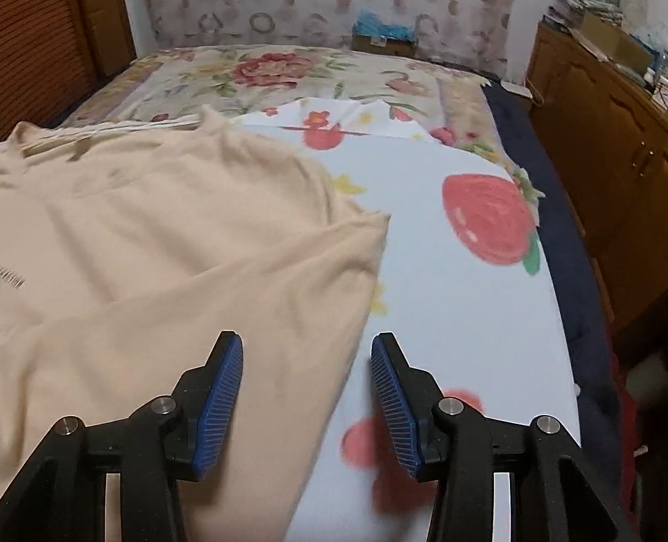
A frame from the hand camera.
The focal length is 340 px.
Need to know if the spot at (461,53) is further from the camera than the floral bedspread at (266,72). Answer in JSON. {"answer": true}
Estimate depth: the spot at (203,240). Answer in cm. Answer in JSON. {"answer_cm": 13.7}
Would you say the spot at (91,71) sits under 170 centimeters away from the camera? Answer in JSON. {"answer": true}
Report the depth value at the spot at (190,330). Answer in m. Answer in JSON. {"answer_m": 0.122}
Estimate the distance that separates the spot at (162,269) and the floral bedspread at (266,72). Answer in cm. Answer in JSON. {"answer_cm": 92.8}
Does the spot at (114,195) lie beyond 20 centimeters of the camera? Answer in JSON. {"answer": false}
